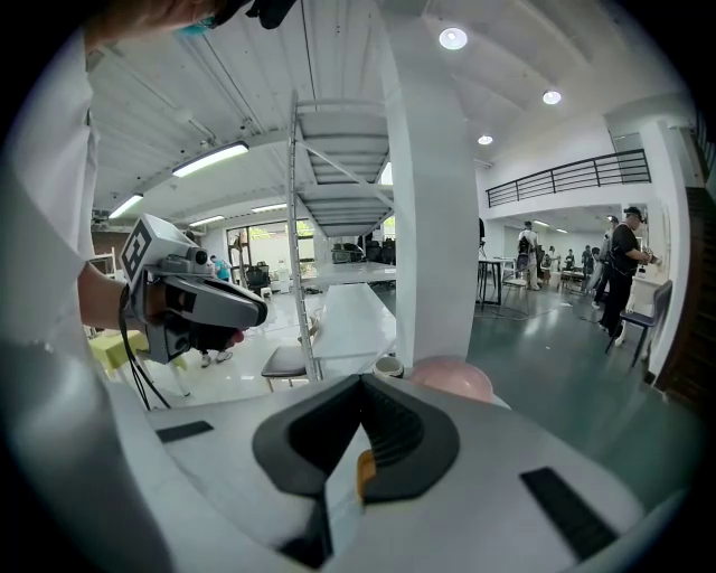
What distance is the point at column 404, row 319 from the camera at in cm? 65.7 cm
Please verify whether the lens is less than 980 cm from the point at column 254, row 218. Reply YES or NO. YES
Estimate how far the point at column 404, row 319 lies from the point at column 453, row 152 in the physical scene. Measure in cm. 64.4 cm
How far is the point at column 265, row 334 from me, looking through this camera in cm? 236.5 cm
